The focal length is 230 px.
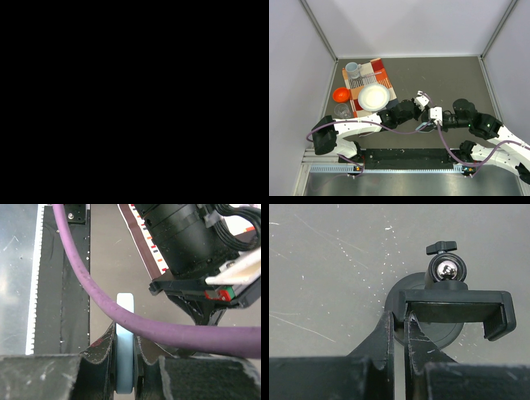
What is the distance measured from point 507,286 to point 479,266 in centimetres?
5.0

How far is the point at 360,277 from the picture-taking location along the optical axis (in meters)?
0.356

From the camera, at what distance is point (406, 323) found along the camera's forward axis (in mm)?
122

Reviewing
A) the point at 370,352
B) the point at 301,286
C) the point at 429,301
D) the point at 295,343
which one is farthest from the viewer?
the point at 301,286

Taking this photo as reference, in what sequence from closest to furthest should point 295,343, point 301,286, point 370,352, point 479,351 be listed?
point 370,352
point 479,351
point 295,343
point 301,286

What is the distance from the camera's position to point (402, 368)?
122 millimetres

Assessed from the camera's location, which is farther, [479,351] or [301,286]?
[301,286]

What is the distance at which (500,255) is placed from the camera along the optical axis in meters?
0.348

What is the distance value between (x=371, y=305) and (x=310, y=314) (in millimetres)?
93

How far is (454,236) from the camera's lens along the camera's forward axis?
0.364 metres

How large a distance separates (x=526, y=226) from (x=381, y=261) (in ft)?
0.802

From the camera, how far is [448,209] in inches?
14.95

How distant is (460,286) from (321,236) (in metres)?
0.313

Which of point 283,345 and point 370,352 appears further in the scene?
point 283,345

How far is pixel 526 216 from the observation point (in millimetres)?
364

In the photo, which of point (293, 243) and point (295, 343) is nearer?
point (295, 343)

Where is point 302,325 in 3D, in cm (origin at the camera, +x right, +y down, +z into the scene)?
(-14.7, 3.5, 34.1)

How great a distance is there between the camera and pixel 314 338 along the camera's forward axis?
0.334m

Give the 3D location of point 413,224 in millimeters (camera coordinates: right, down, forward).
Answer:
(23, -133, 377)

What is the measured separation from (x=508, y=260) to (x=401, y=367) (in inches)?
11.71

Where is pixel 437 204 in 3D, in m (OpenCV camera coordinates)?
(0.067, -0.170, 0.384)

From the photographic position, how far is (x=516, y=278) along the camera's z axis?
0.336 metres

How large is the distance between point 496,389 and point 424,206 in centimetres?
39.7
